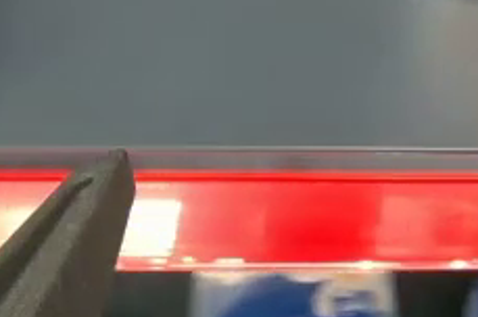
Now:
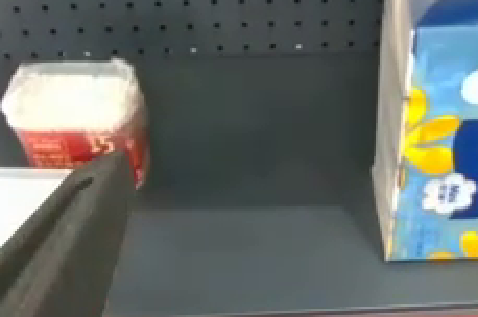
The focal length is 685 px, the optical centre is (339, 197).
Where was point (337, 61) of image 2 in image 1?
hidden
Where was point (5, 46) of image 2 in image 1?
out of view
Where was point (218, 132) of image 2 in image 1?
out of view
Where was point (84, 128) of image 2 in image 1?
out of view
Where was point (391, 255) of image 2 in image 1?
out of view
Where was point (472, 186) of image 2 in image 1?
out of view
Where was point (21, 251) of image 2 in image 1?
on the gripper
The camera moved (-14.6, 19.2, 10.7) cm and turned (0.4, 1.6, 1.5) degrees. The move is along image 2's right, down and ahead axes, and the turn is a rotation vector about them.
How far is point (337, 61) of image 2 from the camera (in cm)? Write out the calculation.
Same point in image 1: hidden, so can't triangulate
Depth by eye ≈ 65.7 cm
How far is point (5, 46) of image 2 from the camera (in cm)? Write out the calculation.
Same point in image 1: out of view, so can't triangulate
Depth by eye ≈ 63.9 cm
